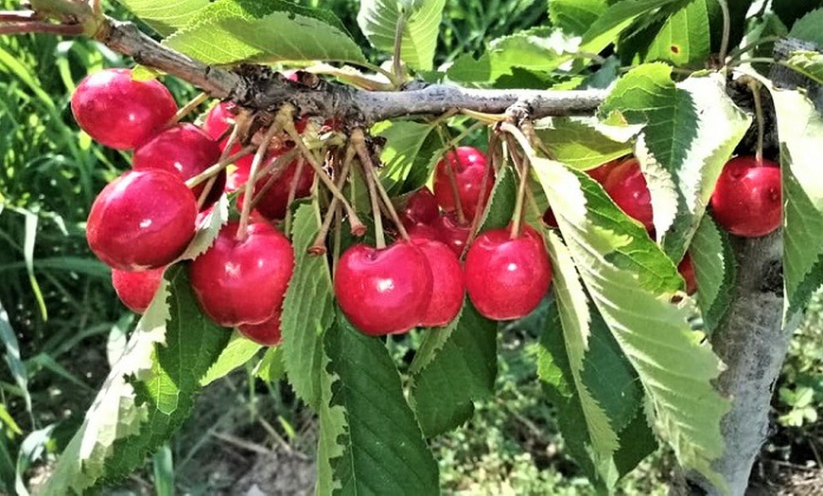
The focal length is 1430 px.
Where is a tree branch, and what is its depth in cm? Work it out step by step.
Location: (337, 94)
Opposite edges: (95, 37), (590, 113)
Span in pixels = √((590 − 95)² + (113 − 37)²) = 501 px
Actual span ≈ 12.2 cm
Distance from the camera = focal length × actual span ÷ span in pixels = 1430 × 12.2 ÷ 501 = 34.8 cm
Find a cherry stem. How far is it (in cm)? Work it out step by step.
Location: (255, 166)
Opposite edges: (236, 238), (284, 108)
Span in pixels = √((284 − 236)² + (238 − 108)²) = 139 px
Actual span ≈ 3.3 cm
Distance from the camera = focal length × actual span ÷ span in pixels = 1430 × 3.3 ÷ 139 = 33.9 cm
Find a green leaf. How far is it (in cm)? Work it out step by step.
Location: (642, 313)
Opposite edges: (540, 157), (722, 484)
Span in pixels = √((722 − 540)² + (484 − 157)²) = 374 px
Actual span ≈ 8.4 cm
Distance from the camera = focal length × actual span ÷ span in pixels = 1430 × 8.4 ÷ 374 = 32.1 cm
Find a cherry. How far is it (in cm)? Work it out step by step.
Location: (142, 221)
Opposite edges: (91, 248), (190, 192)
Span in pixels = √((190 − 91)² + (248 − 192)²) = 114 px
Actual span ≈ 2.6 cm
Distance from the camera = focal length × actual span ÷ span in pixels = 1430 × 2.6 ÷ 114 = 32.6 cm
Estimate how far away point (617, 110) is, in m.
0.35
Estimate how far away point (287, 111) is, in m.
0.34
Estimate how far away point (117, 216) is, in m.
0.33
